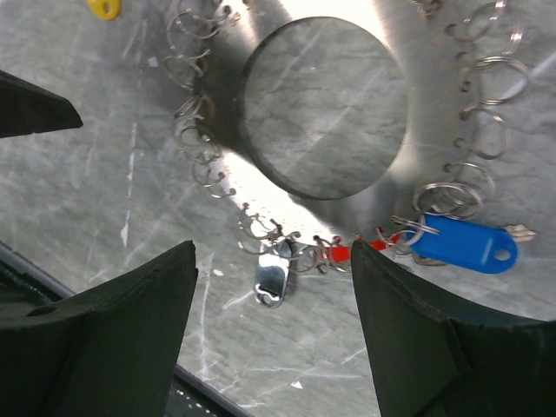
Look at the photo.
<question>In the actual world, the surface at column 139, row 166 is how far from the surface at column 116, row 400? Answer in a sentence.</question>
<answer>I get 18.1 cm.</answer>
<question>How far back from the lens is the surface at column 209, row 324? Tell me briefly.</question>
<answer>About 27.4 cm from the camera.</answer>
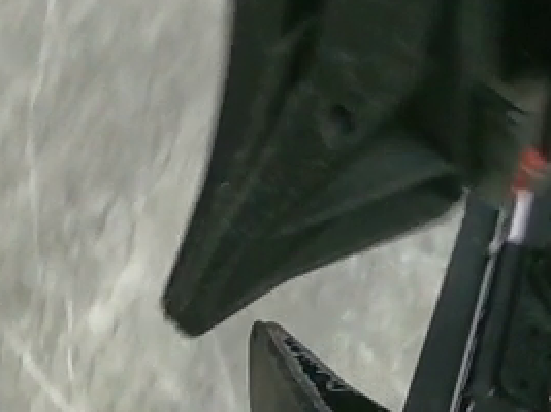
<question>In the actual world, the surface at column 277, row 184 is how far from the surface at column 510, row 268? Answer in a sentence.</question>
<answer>I get 40.5 cm.</answer>
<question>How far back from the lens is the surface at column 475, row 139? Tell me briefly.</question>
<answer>About 18.6 cm from the camera.</answer>
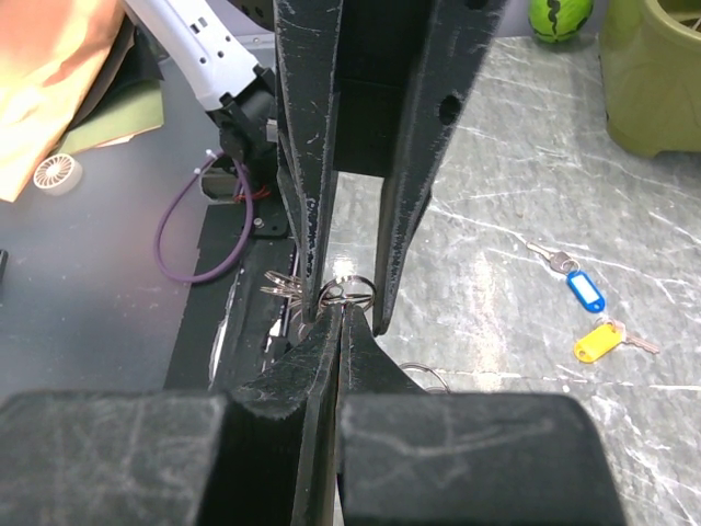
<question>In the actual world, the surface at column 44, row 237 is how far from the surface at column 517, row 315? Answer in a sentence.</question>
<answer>I get 61.7 cm.</answer>
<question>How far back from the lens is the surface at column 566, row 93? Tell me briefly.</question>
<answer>About 57.4 cm from the camera.</answer>
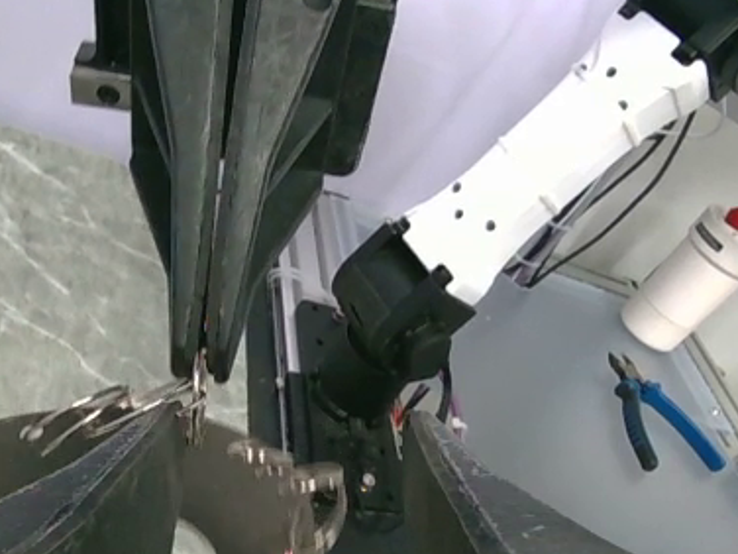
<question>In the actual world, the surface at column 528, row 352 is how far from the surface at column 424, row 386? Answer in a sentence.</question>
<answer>I get 17.5 cm.</answer>
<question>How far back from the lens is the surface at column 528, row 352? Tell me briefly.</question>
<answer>About 77.9 cm from the camera.</answer>
